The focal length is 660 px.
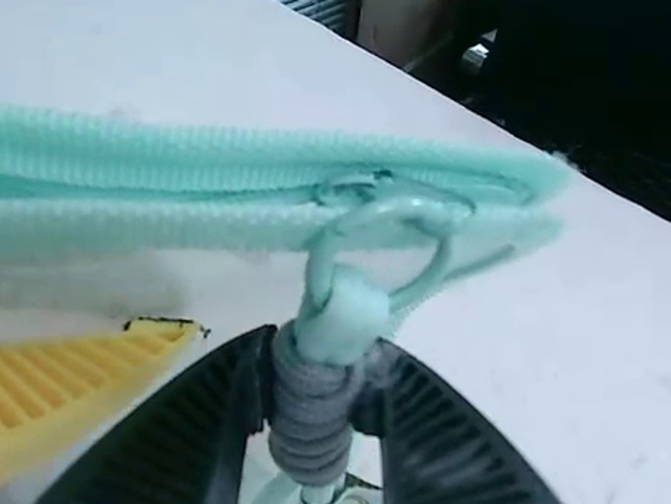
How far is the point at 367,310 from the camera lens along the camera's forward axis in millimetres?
113

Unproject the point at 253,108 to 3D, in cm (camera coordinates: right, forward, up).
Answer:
(-5.3, 43.1, 9.4)

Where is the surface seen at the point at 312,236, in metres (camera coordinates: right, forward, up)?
(-0.004, 0.108, 0.003)

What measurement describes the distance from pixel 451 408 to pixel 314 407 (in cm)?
2.7

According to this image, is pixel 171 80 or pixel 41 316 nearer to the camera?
pixel 41 316

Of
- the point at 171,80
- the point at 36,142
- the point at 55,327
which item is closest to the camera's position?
the point at 36,142

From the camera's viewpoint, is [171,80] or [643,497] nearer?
[643,497]

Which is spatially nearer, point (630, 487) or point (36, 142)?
point (36, 142)

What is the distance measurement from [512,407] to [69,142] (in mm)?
273

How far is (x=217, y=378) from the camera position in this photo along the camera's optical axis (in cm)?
11.3

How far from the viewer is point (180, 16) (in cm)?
48.0

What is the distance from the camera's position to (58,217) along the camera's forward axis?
0.332 ft

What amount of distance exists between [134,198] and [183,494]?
4.5 cm

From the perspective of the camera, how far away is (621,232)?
42.8 cm

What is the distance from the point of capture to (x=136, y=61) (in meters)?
0.435

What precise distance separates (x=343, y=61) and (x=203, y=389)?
414 millimetres

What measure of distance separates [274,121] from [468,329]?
183 mm

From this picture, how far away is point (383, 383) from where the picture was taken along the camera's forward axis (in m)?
0.121

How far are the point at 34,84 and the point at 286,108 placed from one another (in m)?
0.153

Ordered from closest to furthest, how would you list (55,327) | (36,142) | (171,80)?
1. (36,142)
2. (55,327)
3. (171,80)

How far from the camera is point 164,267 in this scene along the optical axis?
0.336 meters

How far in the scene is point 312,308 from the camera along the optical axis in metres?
0.115

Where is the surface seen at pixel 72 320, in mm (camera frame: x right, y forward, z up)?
(-121, 306, -31)
